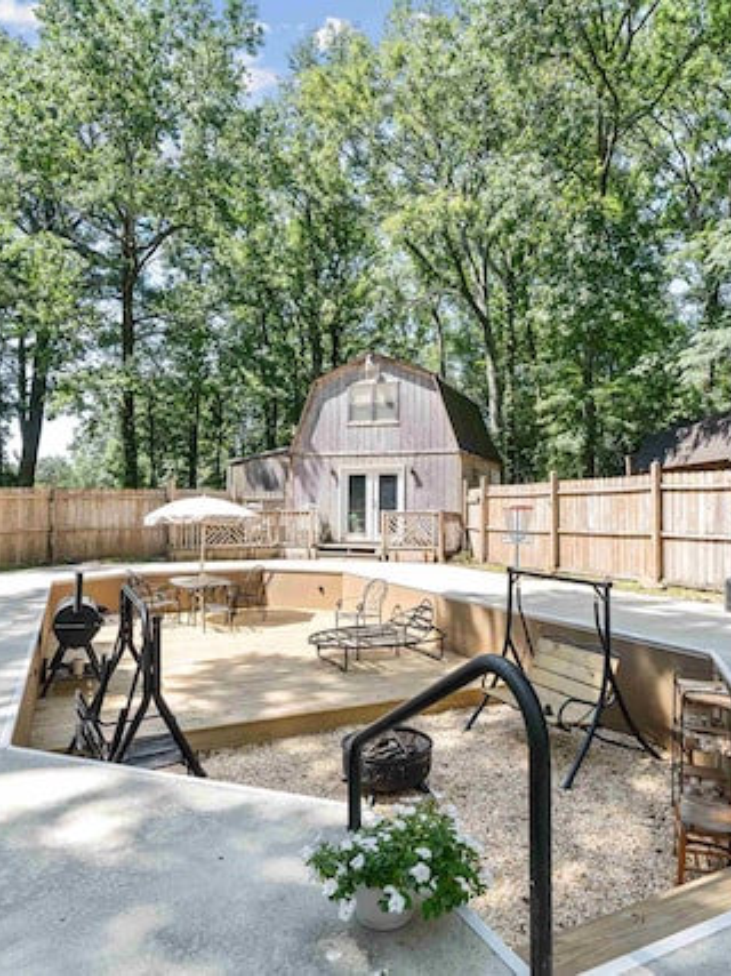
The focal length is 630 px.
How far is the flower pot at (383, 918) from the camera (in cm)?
178.6
